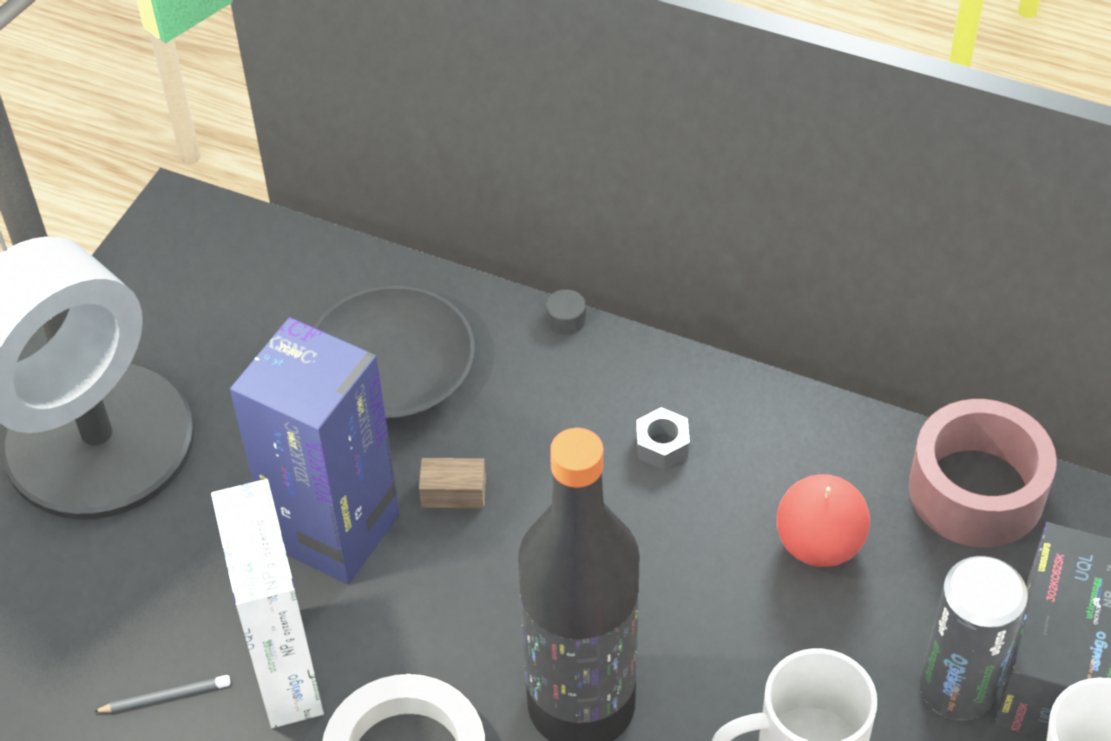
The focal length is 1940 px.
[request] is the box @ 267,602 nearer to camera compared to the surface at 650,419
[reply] Yes
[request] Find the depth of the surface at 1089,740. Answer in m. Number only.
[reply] 1.3
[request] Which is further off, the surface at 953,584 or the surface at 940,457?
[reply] surface at 940,457
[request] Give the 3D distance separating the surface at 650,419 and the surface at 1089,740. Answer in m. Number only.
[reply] 0.4
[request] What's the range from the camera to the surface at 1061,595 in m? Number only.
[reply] 1.3
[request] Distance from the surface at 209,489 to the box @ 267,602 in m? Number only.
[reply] 0.3
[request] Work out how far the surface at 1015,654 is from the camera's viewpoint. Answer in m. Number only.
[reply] 1.3
